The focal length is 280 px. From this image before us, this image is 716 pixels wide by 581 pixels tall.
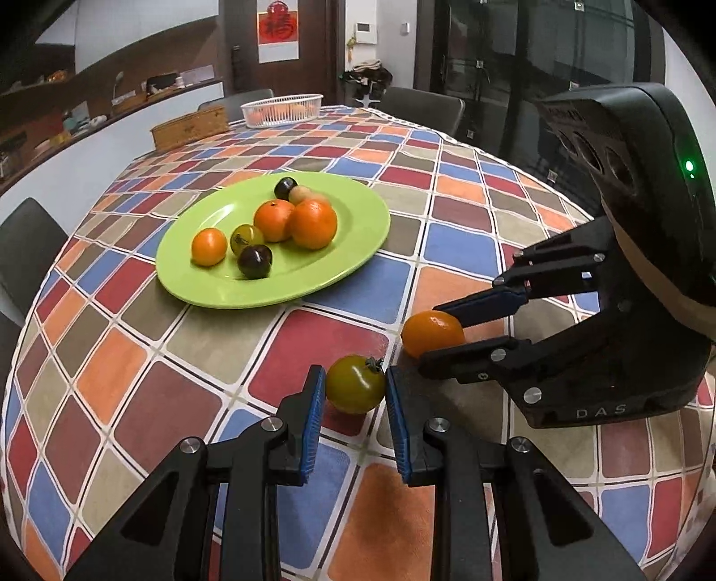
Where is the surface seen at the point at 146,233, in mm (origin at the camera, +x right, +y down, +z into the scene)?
(-264, -89, 266)

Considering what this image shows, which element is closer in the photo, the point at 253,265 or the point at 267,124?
the point at 253,265

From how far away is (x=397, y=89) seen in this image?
698 millimetres

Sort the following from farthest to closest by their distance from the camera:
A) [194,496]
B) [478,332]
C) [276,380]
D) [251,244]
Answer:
[251,244], [478,332], [276,380], [194,496]

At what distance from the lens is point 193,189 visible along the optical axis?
1.137 ft

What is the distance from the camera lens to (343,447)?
12.4 centimetres

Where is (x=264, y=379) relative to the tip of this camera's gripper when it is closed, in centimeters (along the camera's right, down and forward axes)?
(-5.2, 0.9, 1.8)

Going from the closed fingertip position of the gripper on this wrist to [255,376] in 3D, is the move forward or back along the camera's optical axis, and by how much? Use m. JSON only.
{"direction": "forward", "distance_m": 0.019}

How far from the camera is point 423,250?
0.23 m

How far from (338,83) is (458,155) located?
6.580 feet

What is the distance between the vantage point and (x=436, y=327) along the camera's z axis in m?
0.14

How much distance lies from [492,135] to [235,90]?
6.223ft

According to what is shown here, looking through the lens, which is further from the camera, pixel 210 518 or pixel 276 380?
pixel 276 380

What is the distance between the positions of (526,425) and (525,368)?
68 millimetres

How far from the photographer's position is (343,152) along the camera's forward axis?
0.42 meters

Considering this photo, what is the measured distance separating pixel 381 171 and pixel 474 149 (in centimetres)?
30.3

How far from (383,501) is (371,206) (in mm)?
234

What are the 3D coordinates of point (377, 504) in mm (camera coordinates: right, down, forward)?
(10, 94, 104)

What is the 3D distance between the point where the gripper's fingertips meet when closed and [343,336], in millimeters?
42

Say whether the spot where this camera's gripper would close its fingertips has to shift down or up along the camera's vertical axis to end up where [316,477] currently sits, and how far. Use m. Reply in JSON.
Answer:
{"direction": "down", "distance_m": 0.049}

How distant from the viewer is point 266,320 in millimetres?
177

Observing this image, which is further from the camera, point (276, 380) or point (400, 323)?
point (400, 323)

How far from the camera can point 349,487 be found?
11.0 centimetres

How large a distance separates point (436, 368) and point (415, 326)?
0.03m

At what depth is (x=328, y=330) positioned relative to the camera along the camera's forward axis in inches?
6.81

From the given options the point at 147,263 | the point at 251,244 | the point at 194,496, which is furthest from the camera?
the point at 147,263

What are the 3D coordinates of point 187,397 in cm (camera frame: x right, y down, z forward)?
(-10.1, 5.6, 13.7)
